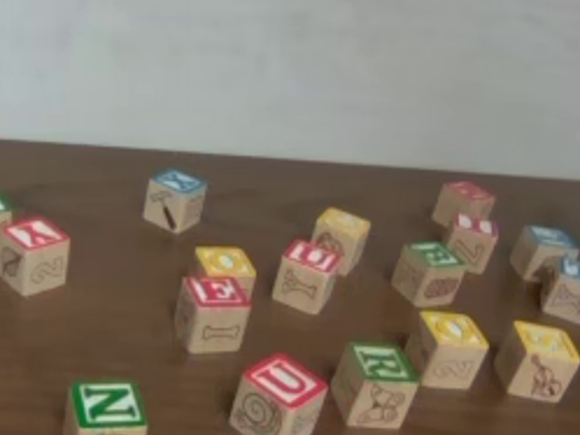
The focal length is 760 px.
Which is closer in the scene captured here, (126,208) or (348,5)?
(126,208)

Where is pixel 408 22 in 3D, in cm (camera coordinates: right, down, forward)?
(9.2, -15.9, 65.8)

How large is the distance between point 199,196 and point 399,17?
0.250m

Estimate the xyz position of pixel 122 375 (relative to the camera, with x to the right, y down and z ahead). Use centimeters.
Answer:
(-8.3, 7.8, 36.4)

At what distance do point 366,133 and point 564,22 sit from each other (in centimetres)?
18.9

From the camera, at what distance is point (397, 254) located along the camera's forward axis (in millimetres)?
559

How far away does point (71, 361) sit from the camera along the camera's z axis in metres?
0.362

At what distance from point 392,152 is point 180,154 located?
198 millimetres

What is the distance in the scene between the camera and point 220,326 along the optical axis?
393 millimetres

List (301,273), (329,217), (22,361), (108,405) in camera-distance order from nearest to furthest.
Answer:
(108,405) → (22,361) → (301,273) → (329,217)

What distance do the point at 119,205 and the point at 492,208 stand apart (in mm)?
326

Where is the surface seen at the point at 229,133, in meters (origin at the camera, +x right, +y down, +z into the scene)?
(-0.053, -0.070, 0.648)

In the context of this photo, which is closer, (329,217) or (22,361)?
(22,361)

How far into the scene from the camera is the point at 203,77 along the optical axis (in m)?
0.618

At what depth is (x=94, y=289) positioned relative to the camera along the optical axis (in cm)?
42.4

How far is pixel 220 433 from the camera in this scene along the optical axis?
0.347 m

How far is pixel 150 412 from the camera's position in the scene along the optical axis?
1.134 feet

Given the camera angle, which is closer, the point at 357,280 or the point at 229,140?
the point at 357,280

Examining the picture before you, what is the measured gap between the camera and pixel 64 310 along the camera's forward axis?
39.8cm

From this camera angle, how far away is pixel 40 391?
33.8 centimetres

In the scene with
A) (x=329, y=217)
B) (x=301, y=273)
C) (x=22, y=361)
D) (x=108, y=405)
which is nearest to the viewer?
(x=108, y=405)

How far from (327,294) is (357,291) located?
1.63 inches

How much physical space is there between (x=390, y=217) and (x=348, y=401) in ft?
0.850
